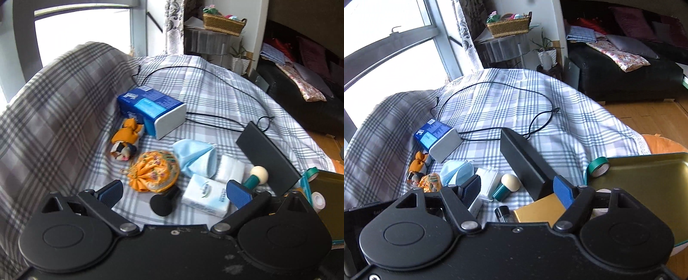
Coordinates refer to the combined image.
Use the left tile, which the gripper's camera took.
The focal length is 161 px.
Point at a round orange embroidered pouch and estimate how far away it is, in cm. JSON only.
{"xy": [155, 171], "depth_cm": 24.7}
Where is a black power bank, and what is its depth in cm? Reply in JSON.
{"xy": [266, 159], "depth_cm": 27.7}
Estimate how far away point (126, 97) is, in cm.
37.4
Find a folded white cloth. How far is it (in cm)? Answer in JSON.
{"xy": [231, 168], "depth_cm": 27.4}
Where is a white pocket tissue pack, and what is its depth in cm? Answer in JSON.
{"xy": [206, 198], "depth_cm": 23.0}
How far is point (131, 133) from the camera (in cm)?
30.9
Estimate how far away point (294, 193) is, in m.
0.079
